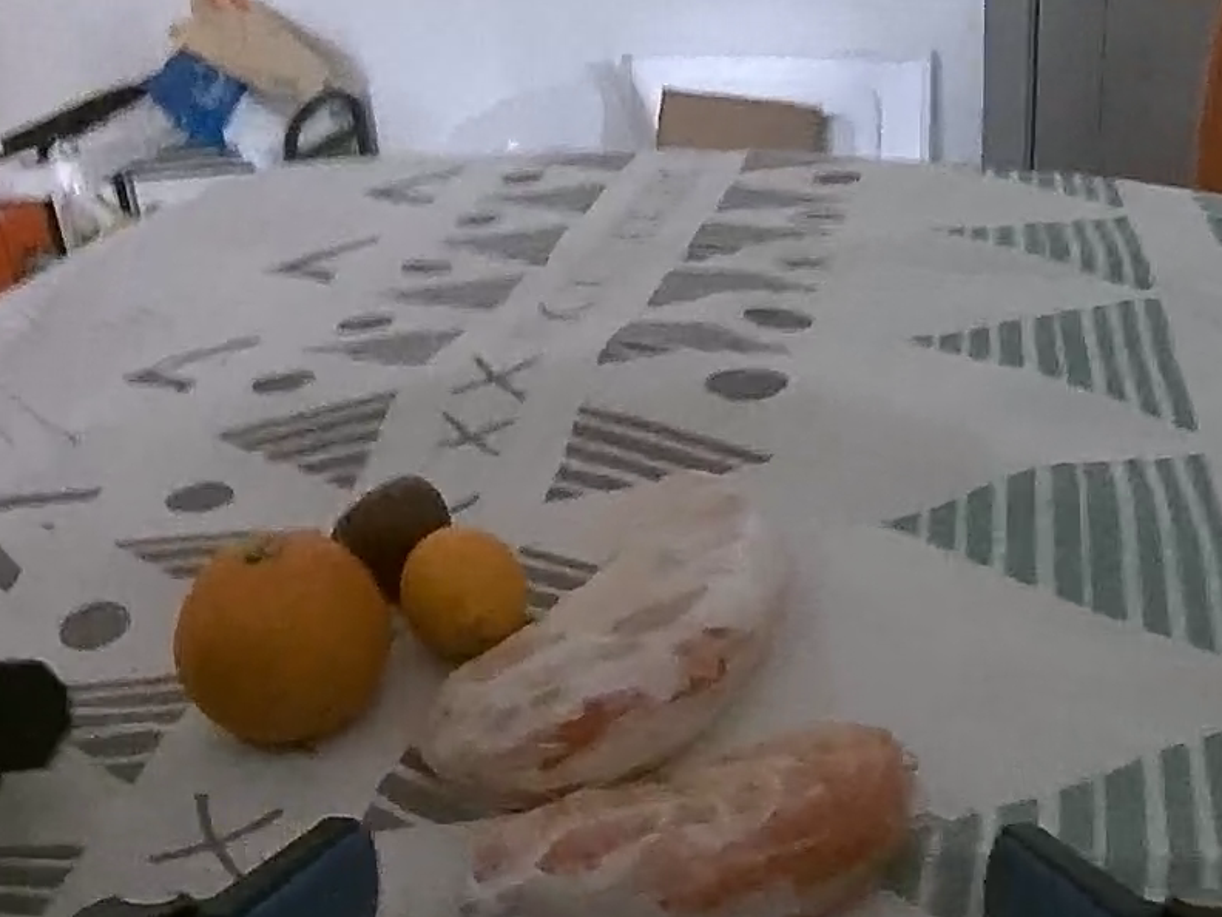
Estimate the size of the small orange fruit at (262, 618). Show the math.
Real size ≈ 3.7 cm
Endpoints: (209, 565), (360, 716)
Size in pixels = √((360 - 209)² + (716 - 565)²) = 214 px
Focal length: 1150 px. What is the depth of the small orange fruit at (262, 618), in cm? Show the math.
Distance = focal length × real size / size in pixels = 1150 × 3.7 / 214 = 19.9 cm
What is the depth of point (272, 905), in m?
0.105
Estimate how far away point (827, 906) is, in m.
0.158
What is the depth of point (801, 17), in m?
1.523
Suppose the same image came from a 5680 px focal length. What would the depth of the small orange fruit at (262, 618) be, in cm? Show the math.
Distance = focal length × real size / size in pixels = 5680 × 3.7 / 214 = 98.2 cm
